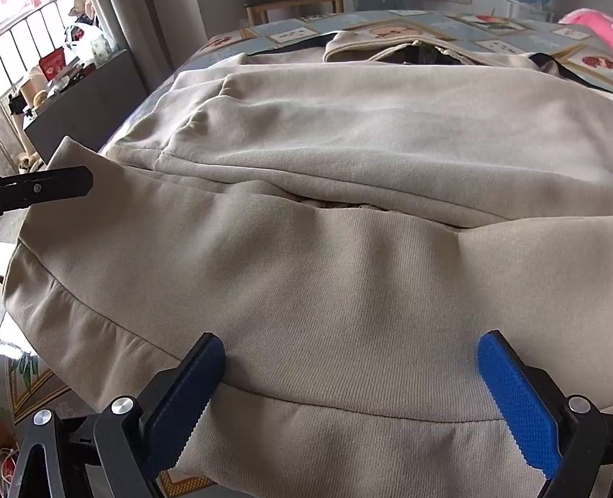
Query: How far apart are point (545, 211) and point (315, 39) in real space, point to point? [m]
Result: 0.309 m
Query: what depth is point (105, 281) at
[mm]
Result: 148 mm
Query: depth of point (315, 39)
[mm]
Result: 312 mm
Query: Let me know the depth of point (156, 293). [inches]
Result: 5.5 in
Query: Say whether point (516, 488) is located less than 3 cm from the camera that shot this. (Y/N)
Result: N
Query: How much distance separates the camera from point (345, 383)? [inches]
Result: 3.9 in
